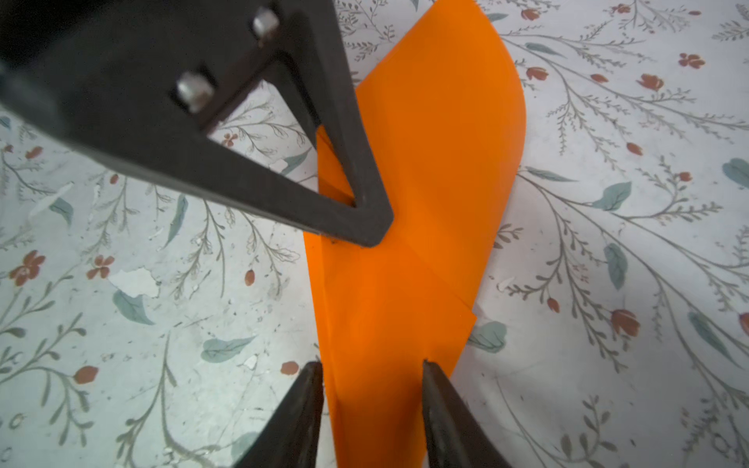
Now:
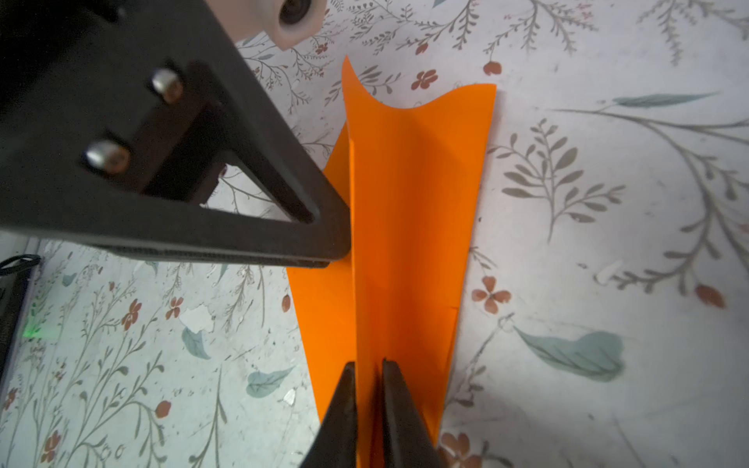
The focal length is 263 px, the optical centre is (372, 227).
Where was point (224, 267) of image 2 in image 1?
[173, 232]
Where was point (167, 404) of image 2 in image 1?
[93, 369]
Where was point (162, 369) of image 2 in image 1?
[82, 332]
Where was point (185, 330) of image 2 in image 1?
[118, 293]
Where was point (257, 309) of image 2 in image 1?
[216, 280]
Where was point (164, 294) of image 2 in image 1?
[83, 250]
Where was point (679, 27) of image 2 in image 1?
[567, 129]
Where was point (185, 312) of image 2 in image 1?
[117, 273]
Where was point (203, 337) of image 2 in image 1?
[144, 302]
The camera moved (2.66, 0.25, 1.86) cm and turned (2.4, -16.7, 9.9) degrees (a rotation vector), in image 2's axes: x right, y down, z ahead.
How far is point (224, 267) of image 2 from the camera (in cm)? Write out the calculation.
In image 1: (173, 232)
Lens distortion: small
With the camera's turn undone = (173, 232) rotated by (-2.4, 16.7, -9.9) degrees = (277, 265)
Shift in x = 277 − 224 = 53 px
Pixels from centre = 277 − 372 = -95 px
Depth = (focal length × move right − pixels from centre × move ahead) / shift = (263 × 2.66 − (-95) × 1.86) / 53 = (699.58 − (-176.7)) / 53 = 876.28 / 53 = 16.5 cm
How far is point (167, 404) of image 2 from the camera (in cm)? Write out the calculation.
In image 1: (93, 369)
Lens distortion: small, but non-square pixels can throw off triangulation
Estimated depth ≈ 13.7 cm
